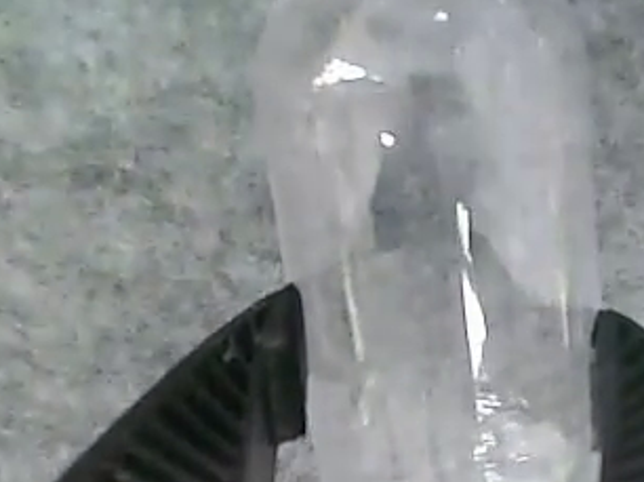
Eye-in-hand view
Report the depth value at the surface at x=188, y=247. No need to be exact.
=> 14 centimetres
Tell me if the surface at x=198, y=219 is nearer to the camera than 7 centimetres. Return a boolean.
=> False
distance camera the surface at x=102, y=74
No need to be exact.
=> 13 centimetres
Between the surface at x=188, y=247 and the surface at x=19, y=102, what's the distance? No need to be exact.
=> 3 centimetres
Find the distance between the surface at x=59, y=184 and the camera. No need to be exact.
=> 14 centimetres
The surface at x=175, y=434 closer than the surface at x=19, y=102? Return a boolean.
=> True
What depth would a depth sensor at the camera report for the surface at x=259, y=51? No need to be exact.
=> 13 centimetres
